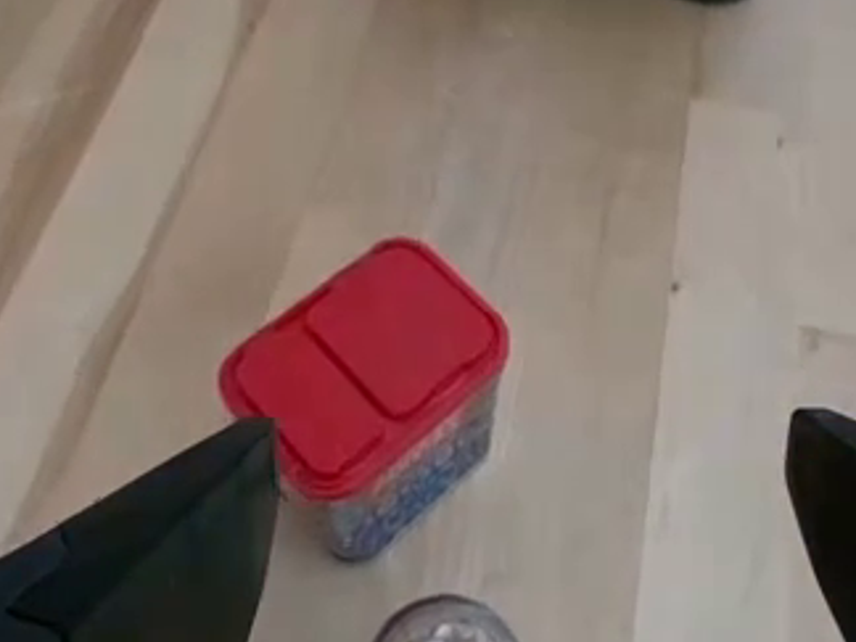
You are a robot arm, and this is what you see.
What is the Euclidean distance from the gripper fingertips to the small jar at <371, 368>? 10cm
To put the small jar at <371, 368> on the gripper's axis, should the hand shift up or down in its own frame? down
